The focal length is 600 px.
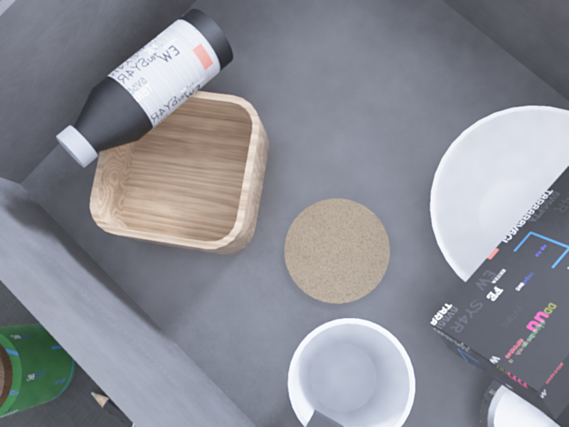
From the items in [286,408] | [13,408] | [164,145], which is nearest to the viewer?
[13,408]

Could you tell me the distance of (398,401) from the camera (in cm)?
41.1

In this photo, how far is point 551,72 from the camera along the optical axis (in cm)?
50.0

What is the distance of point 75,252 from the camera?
51.0 cm

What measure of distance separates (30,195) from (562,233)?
17.64 inches

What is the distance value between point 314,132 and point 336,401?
230 mm

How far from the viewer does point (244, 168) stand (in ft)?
1.748

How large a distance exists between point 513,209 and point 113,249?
350mm

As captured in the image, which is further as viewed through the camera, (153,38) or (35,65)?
(153,38)

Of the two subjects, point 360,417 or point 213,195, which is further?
point 213,195

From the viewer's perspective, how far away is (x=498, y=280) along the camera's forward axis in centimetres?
40.2

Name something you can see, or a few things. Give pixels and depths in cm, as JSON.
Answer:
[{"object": "coaster", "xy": [336, 250], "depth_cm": 51.3}, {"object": "bin", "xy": [187, 178], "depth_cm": 53.7}, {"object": "bottle", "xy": [148, 87], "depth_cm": 44.2}, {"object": "cup", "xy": [352, 376], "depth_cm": 47.5}]

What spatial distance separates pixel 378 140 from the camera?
0.527 metres

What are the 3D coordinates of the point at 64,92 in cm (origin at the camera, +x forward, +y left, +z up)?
(50.8, 18.7, 10.2)

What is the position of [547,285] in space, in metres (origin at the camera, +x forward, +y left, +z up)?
(0.380, -0.167, -0.045)

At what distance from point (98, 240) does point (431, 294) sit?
29.7cm

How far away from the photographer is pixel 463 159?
1.605 ft

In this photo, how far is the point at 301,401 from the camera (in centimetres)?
41.3
